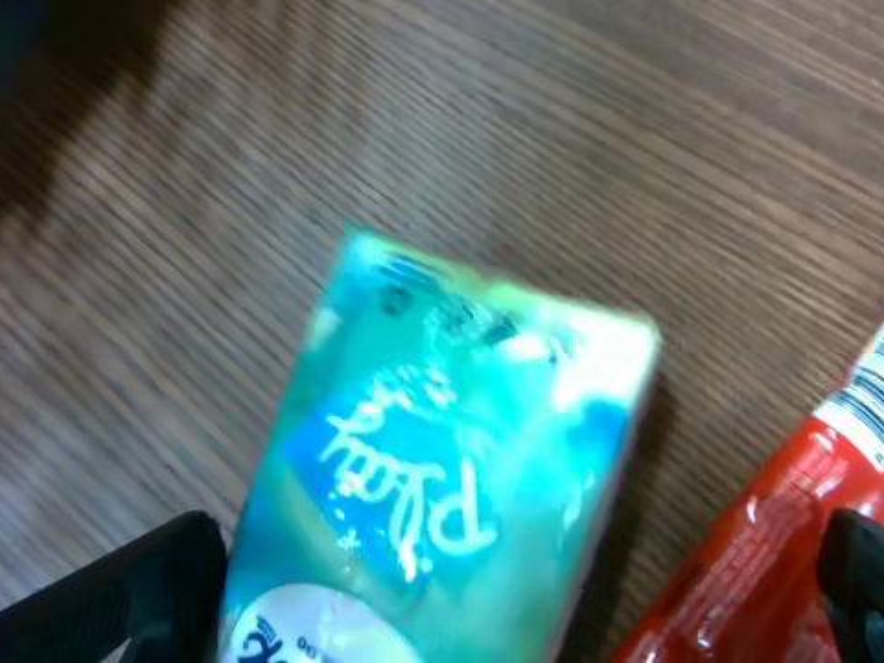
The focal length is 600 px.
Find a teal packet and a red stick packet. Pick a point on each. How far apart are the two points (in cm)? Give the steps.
Teal packet: at (457, 468), depth: about 8.0 cm
Red stick packet: at (853, 481), depth: about 9.8 cm
Offset in the image plane: about 6.4 cm
Depth offset = 9.8 - 8.0 = 1.8 cm
Straight-line distance = sqrt(offset in the image plane^2 + depth offset^2) = sqrt(6.4^2 + 1.8^2) = 6.6 cm
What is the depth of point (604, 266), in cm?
11.8
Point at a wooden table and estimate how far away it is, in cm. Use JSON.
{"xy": [761, 127], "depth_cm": 12.3}
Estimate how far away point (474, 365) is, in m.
0.083
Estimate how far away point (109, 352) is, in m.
0.119
